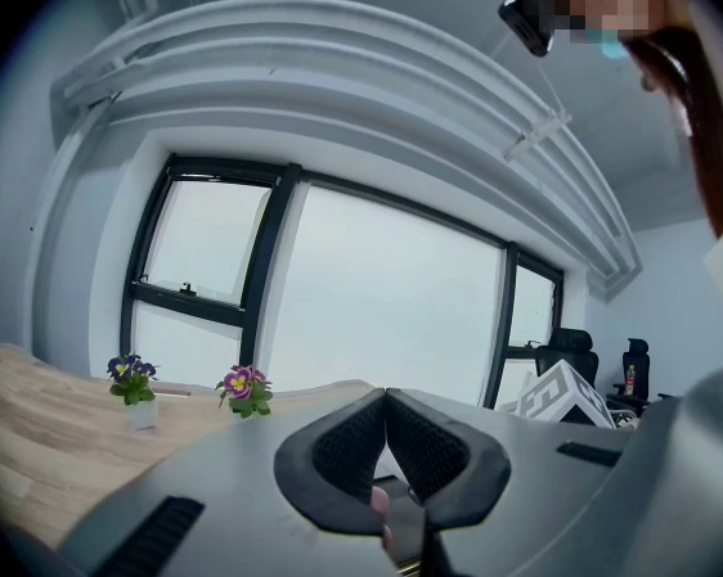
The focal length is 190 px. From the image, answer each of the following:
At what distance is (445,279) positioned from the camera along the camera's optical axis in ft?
3.99

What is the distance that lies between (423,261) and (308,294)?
73.6cm

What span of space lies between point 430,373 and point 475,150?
4.546ft

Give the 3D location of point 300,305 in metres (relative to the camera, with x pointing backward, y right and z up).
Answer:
(-1.055, -0.338, -0.091)

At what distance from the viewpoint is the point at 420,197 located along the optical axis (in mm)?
1100

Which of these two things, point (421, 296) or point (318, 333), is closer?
point (318, 333)

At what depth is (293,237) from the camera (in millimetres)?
1067

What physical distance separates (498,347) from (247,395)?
1561 mm

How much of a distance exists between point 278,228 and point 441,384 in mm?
1401

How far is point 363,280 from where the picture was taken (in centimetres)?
112.1

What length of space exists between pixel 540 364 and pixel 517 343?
38.9 centimetres

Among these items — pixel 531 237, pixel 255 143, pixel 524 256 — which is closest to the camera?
pixel 255 143

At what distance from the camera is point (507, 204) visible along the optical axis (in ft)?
3.23

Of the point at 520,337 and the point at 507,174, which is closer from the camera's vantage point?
the point at 507,174

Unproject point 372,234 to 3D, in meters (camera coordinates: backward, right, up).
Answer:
(-1.149, 0.063, 0.326)

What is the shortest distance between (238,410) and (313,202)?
3.576ft

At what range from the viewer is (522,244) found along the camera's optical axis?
1.24 metres

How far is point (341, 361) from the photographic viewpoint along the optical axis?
1.07m

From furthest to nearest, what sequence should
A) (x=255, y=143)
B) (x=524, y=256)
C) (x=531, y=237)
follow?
(x=524, y=256), (x=531, y=237), (x=255, y=143)

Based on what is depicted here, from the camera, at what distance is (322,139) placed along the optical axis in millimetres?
800

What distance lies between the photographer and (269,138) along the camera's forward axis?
2.645 ft

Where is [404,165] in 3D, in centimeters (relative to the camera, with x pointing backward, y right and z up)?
(-86.3, 20.3, 61.6)

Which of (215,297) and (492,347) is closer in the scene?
(215,297)
